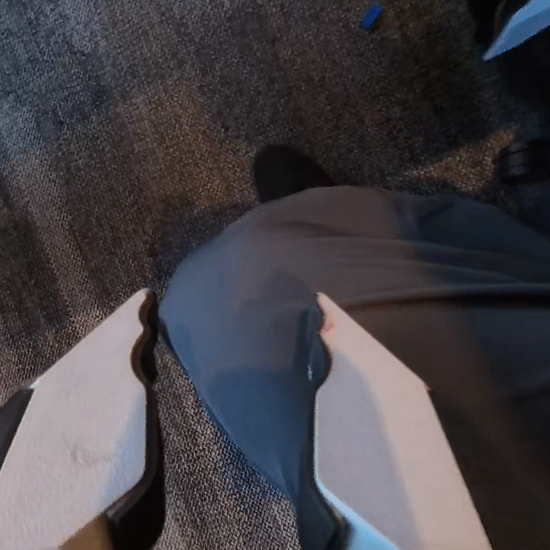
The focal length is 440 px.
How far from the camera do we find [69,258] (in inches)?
30.60

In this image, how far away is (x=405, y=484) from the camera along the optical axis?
0.070m

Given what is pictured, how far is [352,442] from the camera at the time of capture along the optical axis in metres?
0.078

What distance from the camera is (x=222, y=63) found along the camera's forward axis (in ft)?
2.579

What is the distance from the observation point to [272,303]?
0.126 meters

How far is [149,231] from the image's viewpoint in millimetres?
770

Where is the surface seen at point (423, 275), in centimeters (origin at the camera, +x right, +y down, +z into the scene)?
(4.0, 0.1, 12.8)

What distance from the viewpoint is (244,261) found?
13.3 cm

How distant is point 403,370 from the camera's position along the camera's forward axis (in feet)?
0.327

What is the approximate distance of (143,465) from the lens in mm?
70

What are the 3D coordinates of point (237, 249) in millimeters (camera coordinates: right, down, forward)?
(-12, -7, 140)

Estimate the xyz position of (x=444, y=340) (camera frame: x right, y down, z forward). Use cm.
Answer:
(4.3, 1.8, 11.7)
